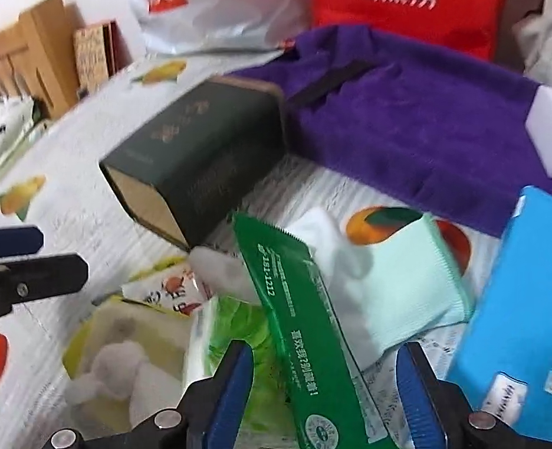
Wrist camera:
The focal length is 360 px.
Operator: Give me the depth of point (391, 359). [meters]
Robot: 0.178 m.
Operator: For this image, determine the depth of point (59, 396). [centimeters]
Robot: 18.4 cm.
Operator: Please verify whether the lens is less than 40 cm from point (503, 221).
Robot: Yes.
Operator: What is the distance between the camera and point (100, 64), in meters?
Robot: 0.765 m.
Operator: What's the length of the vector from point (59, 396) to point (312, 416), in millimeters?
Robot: 171 mm.
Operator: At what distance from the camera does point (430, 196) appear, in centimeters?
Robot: 22.9 cm.
